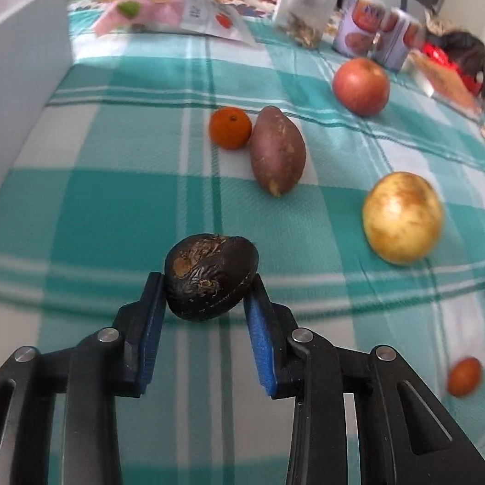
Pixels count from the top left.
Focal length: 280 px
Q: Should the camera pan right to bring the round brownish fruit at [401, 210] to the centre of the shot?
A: yes
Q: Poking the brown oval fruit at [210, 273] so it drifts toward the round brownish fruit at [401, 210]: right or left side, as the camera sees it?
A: left
